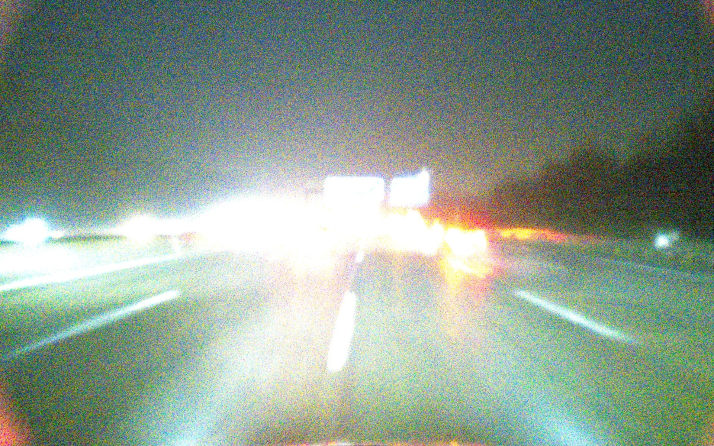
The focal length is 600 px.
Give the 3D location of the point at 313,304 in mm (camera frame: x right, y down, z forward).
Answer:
(-912, 1498, 11019)

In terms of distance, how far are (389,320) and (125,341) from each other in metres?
3.93

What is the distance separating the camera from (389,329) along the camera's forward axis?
8.44 m

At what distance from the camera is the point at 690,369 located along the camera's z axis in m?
6.43

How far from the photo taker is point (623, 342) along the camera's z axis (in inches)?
312

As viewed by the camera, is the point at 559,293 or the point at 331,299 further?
the point at 559,293

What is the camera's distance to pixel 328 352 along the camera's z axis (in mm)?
7009

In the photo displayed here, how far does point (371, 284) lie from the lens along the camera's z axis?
14.5 meters

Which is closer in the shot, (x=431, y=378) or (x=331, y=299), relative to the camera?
(x=431, y=378)

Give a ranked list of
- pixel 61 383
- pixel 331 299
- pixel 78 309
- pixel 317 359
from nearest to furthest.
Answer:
pixel 61 383
pixel 317 359
pixel 78 309
pixel 331 299

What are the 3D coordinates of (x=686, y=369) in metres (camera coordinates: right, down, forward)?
(3.43, 1.52, 6.36)

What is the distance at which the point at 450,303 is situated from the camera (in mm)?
11366

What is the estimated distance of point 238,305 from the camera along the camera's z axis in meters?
10.9

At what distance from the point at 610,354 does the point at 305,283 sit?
887cm

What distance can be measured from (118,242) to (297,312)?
14375 mm

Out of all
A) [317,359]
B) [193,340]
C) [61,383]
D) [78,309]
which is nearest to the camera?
[61,383]

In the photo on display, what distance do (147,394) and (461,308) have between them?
6711 mm

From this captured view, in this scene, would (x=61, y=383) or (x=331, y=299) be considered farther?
(x=331, y=299)

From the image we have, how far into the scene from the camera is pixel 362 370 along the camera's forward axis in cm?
630

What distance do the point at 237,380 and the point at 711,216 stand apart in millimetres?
33892

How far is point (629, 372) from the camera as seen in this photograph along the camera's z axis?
624 centimetres

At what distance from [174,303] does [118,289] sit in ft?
9.89

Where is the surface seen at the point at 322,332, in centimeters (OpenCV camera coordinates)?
(-54, 144, 803)
